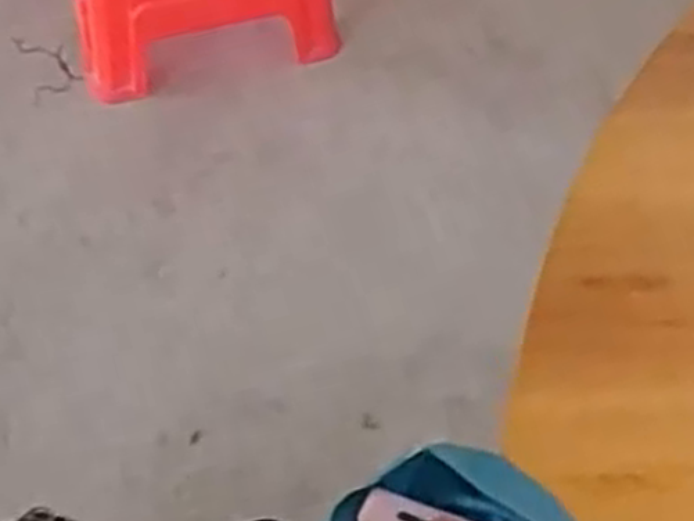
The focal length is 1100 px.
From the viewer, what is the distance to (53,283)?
1.368 meters

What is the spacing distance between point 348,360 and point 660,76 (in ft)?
2.494

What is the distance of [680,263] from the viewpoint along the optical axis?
483 millimetres

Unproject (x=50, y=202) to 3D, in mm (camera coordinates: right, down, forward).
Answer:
(-388, -77, 1448)

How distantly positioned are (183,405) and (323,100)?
19.44 inches

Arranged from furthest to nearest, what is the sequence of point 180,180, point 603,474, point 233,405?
point 180,180
point 233,405
point 603,474

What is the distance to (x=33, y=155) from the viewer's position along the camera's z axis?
4.932ft

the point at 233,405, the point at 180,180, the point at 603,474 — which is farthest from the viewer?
the point at 180,180

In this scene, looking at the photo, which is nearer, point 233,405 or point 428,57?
point 233,405

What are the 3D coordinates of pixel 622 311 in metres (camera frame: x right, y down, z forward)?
(0.117, 0.021, 0.468)

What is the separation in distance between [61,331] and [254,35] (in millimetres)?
498

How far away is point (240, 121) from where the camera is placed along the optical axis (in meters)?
1.548

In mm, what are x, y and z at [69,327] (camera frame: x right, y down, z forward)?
(-330, 78, 1336)

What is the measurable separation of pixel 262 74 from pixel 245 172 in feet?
0.481

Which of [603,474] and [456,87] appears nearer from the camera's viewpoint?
[603,474]

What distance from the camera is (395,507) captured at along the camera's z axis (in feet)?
1.368

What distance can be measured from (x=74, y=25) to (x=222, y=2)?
20.6 cm

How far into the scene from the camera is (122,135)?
1519mm

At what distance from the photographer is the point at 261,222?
4.541ft

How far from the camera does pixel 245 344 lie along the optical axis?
4.290 feet

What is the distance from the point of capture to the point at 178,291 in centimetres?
135.7

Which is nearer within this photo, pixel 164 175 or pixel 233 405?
pixel 233 405

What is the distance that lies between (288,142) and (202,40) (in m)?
0.189
